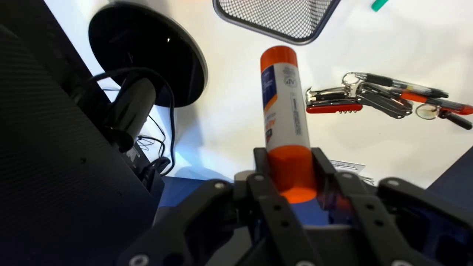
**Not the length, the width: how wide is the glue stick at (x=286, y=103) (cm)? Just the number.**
2.6

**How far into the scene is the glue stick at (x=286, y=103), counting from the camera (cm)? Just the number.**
16.8

